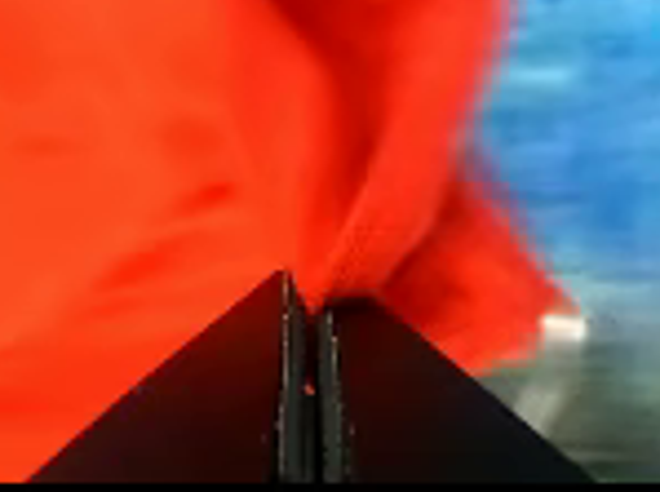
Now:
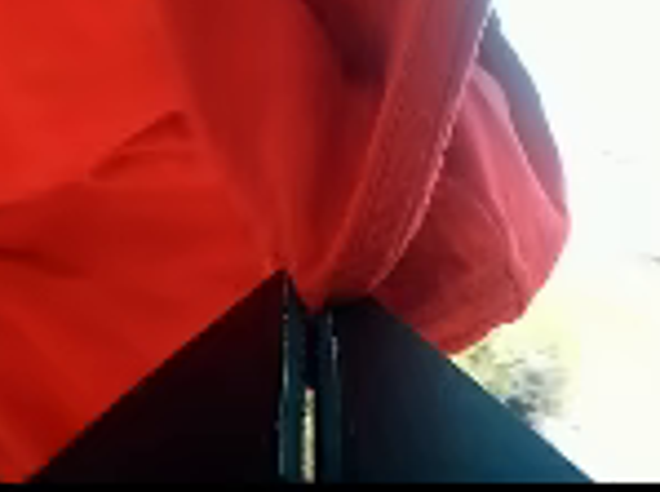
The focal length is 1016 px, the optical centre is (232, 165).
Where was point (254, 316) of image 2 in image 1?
on the gripper
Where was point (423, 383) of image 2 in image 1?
on the gripper
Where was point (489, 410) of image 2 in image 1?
on the gripper
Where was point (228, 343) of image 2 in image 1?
on the gripper
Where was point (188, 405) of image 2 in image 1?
on the gripper
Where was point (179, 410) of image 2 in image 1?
on the gripper
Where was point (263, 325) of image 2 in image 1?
on the gripper
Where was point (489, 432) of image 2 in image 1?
on the gripper
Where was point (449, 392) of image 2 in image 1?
on the gripper
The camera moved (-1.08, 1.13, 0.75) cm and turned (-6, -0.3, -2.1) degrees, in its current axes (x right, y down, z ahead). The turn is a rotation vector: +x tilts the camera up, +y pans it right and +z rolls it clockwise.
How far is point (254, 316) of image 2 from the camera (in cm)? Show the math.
Same point in image 1: it moves with the camera, so can't triangulate
Depth ≈ 14.9 cm
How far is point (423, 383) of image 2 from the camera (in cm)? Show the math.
Same point in image 1: it moves with the camera, so can't triangulate
Depth ≈ 12.5 cm
